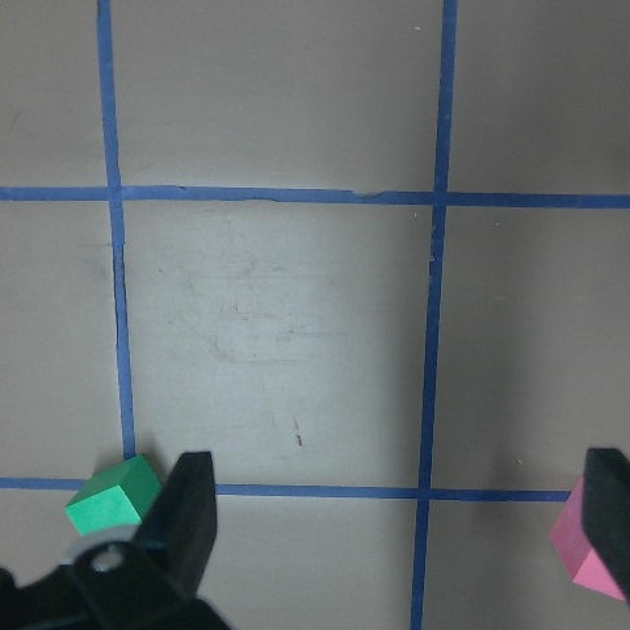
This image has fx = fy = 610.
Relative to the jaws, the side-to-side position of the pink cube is 15.4 cm right.
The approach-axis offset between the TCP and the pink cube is 25.8 cm.
